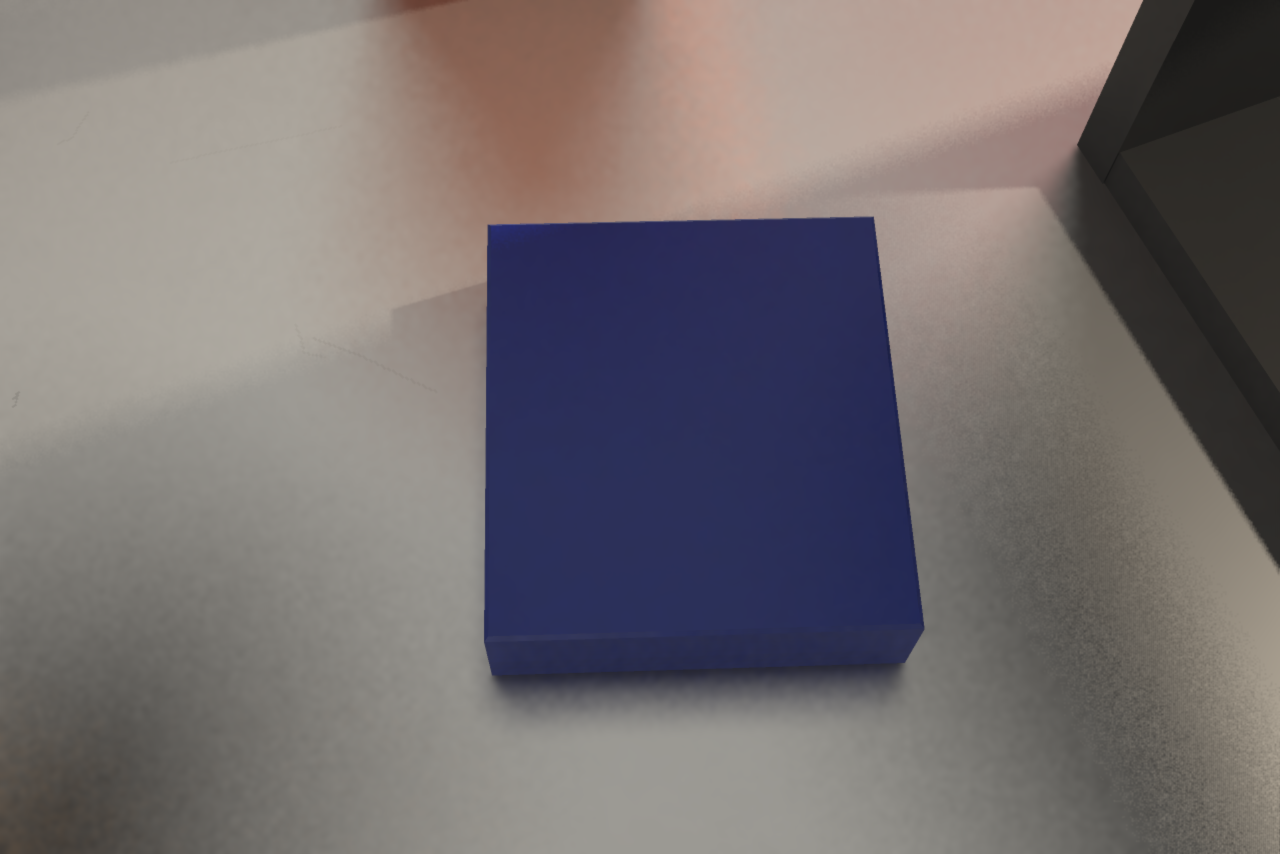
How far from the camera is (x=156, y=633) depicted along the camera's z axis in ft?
0.958

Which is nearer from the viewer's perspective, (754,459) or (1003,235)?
(754,459)

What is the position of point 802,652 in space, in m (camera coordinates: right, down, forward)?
(0.030, 0.042, 0.283)

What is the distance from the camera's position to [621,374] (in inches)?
11.55

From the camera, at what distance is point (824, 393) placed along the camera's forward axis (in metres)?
0.292

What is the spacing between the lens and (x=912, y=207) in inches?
13.30

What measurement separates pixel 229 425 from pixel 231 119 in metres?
0.077

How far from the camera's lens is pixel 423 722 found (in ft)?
0.936

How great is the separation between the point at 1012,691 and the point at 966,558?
0.091 feet

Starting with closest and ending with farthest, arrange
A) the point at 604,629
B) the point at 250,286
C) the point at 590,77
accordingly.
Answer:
the point at 604,629
the point at 250,286
the point at 590,77

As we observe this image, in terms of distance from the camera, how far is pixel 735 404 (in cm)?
29.1

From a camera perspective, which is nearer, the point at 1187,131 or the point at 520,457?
the point at 520,457

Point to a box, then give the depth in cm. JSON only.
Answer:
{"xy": [693, 449], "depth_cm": 28.7}

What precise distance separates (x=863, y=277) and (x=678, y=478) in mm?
58

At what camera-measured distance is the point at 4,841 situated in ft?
0.901

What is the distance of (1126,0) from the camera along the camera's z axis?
36.5 cm

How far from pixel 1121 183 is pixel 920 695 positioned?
0.411ft

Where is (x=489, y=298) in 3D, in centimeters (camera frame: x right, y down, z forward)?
(-3.0, -2.5, 30.0)
